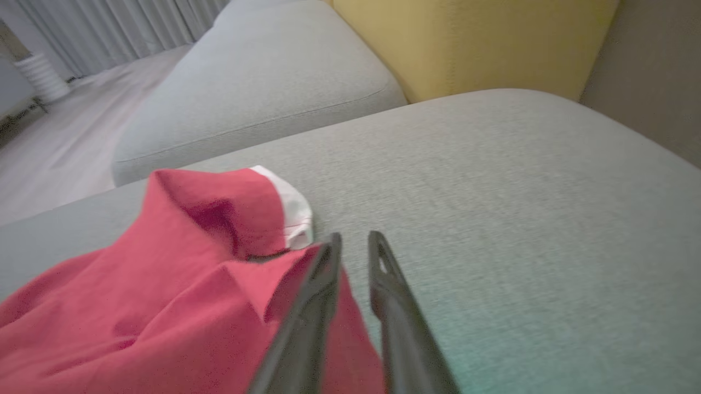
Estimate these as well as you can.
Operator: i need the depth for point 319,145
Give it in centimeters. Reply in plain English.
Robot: Point 319,145 sits 27.2 centimetres from the camera.
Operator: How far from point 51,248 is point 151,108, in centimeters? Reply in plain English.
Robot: As the crow flies, point 151,108 to point 51,248 is 38.7 centimetres.
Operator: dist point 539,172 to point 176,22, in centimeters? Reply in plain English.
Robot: As the crow flies, point 539,172 to point 176,22 is 369.2 centimetres.
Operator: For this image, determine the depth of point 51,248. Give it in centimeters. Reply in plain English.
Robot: The distance from the camera to point 51,248 is 23.4 centimetres.
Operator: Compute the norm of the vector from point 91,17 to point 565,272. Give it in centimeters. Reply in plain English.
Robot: The segment joining point 91,17 and point 565,272 has a length of 405.6 centimetres.
